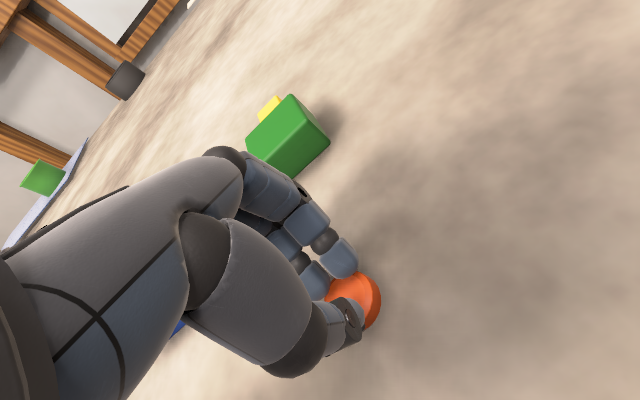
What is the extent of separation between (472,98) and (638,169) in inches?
3.12

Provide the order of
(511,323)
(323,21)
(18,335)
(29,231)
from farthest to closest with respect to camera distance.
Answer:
(29,231) → (323,21) → (511,323) → (18,335)

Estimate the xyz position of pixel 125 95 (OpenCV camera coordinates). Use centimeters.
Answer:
(-67.5, -36.2, 107.9)

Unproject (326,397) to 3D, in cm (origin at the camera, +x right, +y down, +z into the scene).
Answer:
(0.3, 9.0, 14.2)

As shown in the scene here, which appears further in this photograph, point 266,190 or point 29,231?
point 29,231

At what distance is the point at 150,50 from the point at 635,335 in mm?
2190

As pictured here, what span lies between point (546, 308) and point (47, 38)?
2.168 m

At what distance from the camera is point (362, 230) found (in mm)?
173

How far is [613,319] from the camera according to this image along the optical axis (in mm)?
96

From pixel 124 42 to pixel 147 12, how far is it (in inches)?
8.33

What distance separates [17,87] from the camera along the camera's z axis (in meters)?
1.693

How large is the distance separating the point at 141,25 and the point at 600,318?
2081mm

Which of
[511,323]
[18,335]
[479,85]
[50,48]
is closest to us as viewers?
[18,335]

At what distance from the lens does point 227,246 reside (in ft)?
0.239

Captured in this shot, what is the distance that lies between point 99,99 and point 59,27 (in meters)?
0.384

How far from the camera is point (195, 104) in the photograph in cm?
51.1

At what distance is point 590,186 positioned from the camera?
116mm

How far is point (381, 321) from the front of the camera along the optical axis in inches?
5.59

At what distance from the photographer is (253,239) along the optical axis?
7.7 cm

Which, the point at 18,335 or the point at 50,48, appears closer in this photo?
the point at 18,335

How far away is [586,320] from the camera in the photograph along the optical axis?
0.100 m

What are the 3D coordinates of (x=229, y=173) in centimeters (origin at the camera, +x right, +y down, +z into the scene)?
(-2.9, -0.8, 9.8)

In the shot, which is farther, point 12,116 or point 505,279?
point 12,116
